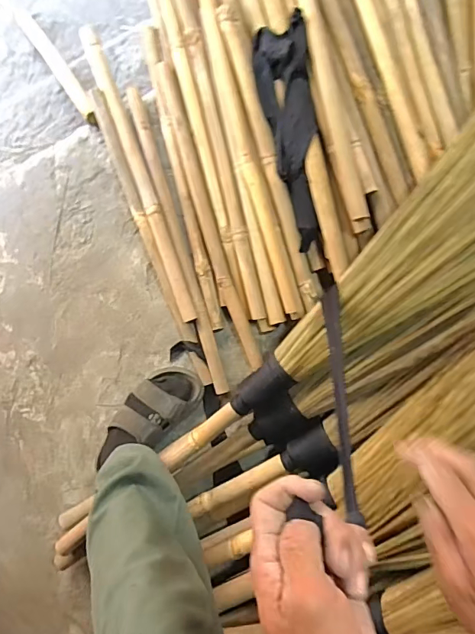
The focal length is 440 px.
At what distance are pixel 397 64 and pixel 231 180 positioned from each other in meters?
0.369

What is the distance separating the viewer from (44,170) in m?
0.973

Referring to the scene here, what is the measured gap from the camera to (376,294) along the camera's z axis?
0.689 m

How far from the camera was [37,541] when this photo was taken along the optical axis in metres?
0.985

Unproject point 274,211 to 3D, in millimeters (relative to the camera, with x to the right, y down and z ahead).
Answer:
(72, -207, 866)

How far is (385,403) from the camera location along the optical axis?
0.730 metres

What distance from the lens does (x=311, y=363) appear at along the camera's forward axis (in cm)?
74.3

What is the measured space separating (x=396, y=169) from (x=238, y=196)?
299 millimetres

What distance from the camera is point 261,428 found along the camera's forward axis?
0.852m

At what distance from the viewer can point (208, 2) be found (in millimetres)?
834

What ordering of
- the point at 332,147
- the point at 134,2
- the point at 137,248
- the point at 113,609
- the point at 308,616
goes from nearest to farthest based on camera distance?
the point at 308,616
the point at 113,609
the point at 332,147
the point at 137,248
the point at 134,2

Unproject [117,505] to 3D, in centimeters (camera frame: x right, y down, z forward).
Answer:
(-19.7, 30.8, 72.5)

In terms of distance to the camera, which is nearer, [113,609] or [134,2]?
[113,609]

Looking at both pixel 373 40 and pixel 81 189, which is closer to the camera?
pixel 373 40

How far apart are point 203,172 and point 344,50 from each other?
34.0 centimetres

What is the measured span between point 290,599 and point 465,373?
502 mm

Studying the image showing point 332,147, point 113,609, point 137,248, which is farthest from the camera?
point 137,248

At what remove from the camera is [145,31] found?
36.04 inches

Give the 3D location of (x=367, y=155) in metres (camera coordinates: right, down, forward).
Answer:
(0.238, -0.295, 0.810)

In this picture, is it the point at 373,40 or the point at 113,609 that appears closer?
the point at 113,609

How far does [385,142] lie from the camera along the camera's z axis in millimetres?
808

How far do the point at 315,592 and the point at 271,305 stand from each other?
661 millimetres

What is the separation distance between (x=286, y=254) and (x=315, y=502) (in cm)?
62.3
